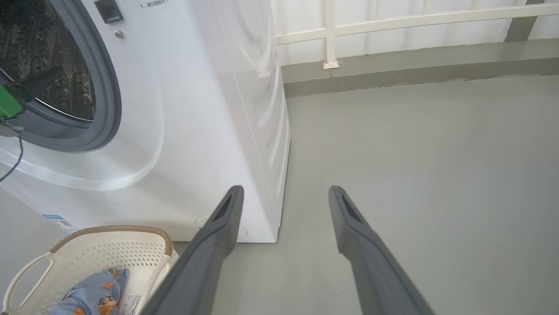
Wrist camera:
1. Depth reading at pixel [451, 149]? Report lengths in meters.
About 0.573 metres.
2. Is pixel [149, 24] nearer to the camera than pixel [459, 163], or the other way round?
Pixel [149, 24].
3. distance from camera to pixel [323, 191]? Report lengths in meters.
About 0.551 metres.
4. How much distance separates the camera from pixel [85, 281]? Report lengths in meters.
About 0.405 metres.
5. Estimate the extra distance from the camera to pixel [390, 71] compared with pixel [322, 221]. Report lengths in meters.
About 0.381 metres.
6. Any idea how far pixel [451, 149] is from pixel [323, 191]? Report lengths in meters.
About 0.373 metres.
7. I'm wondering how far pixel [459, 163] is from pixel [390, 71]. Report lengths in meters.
About 0.493 metres.
